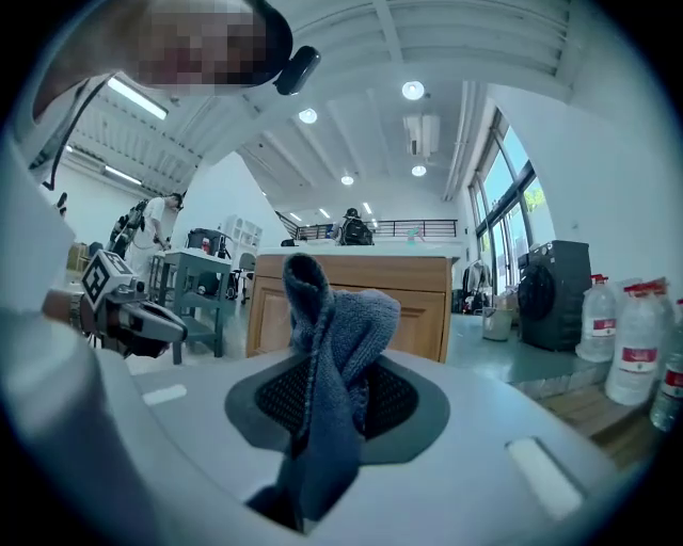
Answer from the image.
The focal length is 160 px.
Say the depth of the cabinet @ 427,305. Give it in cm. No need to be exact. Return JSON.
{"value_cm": 30}
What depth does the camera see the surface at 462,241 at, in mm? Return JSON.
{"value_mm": 5183}
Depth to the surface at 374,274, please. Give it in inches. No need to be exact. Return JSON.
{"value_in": 14}
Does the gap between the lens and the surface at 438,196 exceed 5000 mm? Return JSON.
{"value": true}
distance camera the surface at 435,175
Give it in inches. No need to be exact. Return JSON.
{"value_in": 229}
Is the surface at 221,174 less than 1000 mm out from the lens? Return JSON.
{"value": false}
